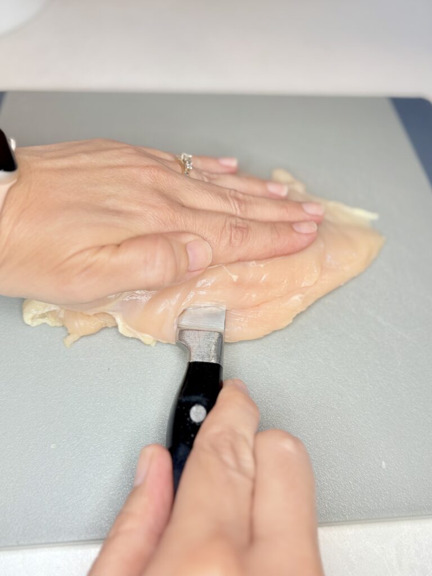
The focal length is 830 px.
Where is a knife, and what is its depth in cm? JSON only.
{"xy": [196, 379], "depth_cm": 40.9}
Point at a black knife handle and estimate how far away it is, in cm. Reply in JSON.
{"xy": [181, 415], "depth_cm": 38.8}
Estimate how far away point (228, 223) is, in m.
0.464
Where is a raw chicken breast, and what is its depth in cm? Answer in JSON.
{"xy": [234, 285], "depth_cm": 46.6}
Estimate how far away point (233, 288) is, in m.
0.466
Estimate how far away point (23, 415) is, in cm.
43.0
